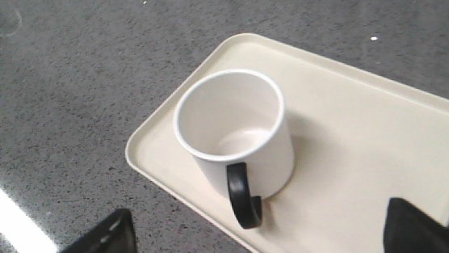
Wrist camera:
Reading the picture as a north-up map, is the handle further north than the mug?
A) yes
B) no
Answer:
B
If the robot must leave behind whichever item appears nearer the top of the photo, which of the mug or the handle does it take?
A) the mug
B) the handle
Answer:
B
